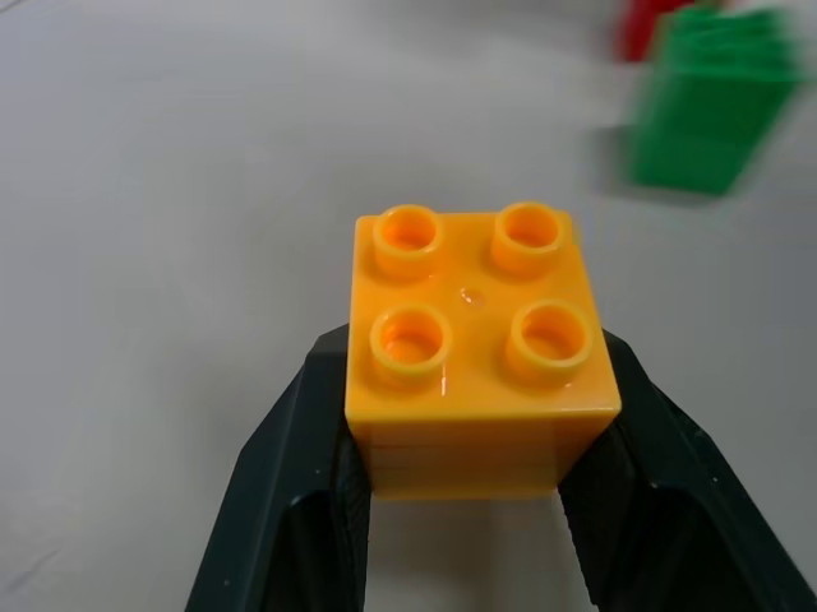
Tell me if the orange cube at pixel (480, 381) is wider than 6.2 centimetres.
Nope

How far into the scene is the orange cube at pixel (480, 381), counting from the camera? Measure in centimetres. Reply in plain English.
In camera coordinates, the orange cube at pixel (480, 381) has a depth of 6.5 centimetres.

